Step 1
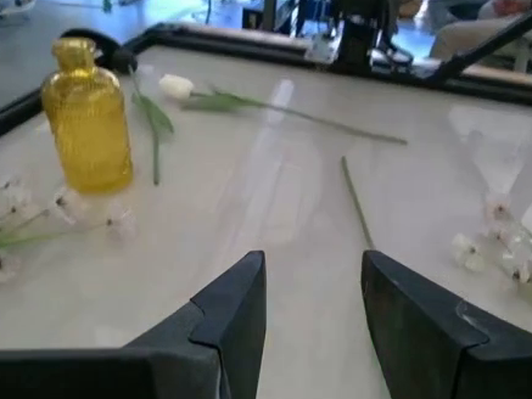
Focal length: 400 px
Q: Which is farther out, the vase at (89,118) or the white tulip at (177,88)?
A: the white tulip
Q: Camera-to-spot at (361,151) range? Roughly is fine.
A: 19 inches
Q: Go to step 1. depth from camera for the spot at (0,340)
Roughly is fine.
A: 10 inches
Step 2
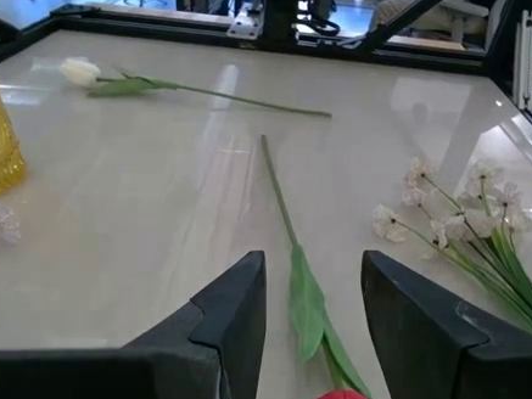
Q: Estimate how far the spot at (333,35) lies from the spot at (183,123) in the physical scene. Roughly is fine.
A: 15 inches
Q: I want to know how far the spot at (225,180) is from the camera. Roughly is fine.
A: 15 inches
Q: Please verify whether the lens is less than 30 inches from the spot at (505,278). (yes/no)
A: yes
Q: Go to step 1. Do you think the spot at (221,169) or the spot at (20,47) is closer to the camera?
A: the spot at (221,169)
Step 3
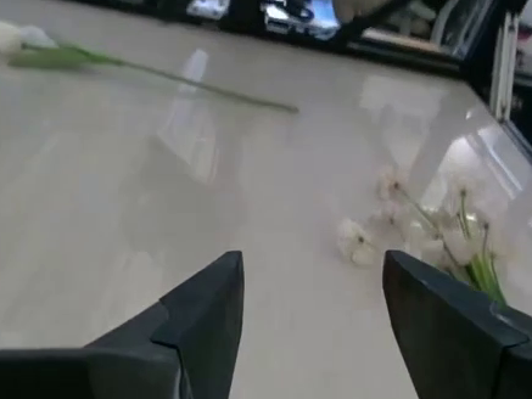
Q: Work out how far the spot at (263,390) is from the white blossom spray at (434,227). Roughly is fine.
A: 7 inches
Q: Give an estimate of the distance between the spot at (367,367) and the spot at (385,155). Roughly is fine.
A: 9 inches
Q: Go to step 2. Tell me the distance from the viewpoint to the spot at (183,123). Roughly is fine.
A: 18 inches
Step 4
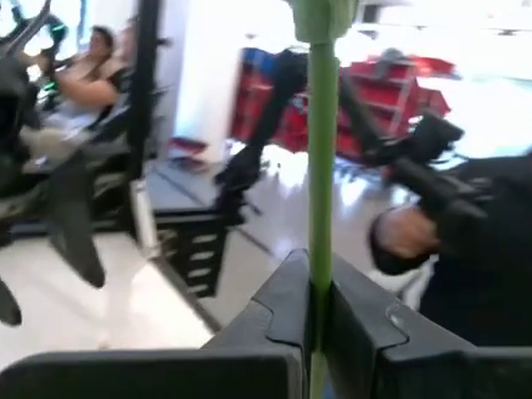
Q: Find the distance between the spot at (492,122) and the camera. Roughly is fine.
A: 164 inches
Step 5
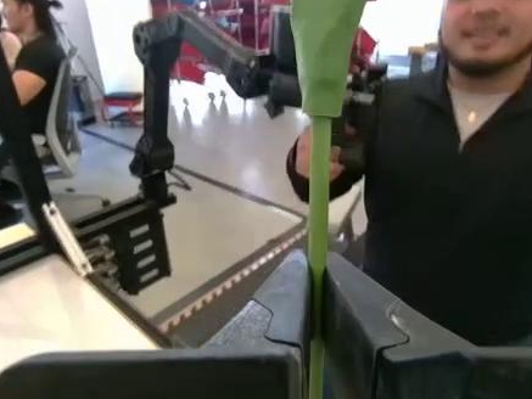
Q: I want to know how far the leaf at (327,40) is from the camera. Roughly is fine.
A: 3 inches
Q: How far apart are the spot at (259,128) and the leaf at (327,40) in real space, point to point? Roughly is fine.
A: 188 inches
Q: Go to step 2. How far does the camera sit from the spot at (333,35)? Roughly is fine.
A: 27 inches
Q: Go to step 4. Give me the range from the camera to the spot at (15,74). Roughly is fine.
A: 9 inches
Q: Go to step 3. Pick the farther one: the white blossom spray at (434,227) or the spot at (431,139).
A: the spot at (431,139)
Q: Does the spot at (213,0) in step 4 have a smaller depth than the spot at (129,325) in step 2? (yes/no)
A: no
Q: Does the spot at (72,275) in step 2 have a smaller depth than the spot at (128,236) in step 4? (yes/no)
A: yes
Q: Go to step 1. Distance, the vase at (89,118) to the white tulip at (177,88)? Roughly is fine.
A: 8 inches
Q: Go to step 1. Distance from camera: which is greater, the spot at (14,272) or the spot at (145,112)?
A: the spot at (145,112)
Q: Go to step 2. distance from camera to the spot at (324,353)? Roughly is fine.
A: 9 inches
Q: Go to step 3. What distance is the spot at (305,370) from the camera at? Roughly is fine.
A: 8 inches
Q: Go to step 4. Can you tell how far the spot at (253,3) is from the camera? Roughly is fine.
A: 177 inches
